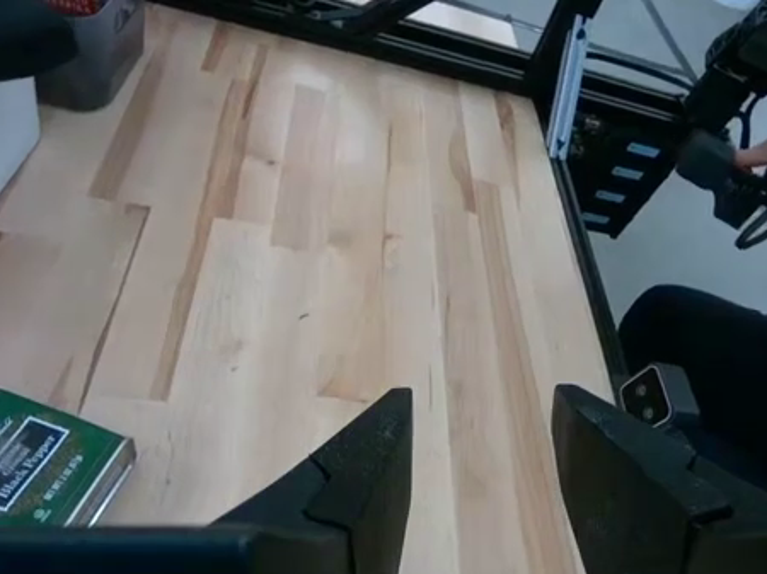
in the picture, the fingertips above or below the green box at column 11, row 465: above
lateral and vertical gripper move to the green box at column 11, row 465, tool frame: 8.3 in to the left, 4.0 in down
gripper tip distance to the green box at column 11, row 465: 10.3 in
